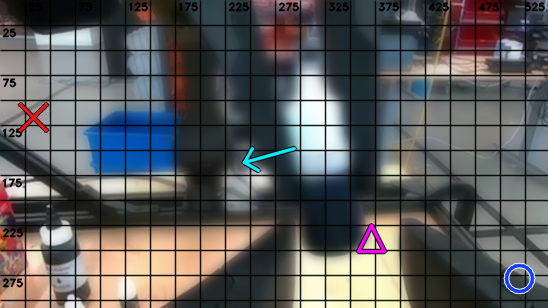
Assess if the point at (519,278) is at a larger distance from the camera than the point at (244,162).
no

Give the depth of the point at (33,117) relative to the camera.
3.486 meters

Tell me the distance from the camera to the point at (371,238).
0.558 meters

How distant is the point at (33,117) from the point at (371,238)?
3.672 meters

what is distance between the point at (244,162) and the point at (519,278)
0.682 meters

